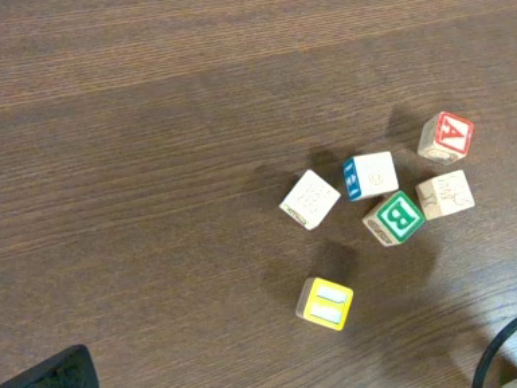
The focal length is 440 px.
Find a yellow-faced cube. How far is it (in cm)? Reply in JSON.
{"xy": [325, 302], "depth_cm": 30.7}
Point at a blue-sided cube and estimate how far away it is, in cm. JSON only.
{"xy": [372, 176], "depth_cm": 33.0}
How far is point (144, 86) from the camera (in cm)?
33.4
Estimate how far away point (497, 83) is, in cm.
40.8
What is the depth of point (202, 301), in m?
0.317
